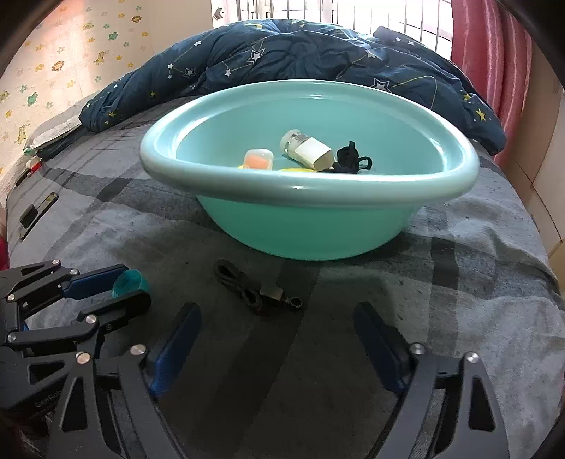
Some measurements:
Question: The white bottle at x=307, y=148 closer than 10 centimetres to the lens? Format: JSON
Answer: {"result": false}

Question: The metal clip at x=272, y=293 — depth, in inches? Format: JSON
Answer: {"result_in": 5.1}

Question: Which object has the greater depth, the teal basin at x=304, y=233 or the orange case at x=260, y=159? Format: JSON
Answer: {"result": "orange case"}

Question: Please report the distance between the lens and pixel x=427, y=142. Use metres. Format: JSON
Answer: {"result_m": 0.152}

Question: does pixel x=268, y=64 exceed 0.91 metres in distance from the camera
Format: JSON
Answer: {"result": false}

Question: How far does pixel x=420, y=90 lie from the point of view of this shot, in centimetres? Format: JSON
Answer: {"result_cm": 32.0}

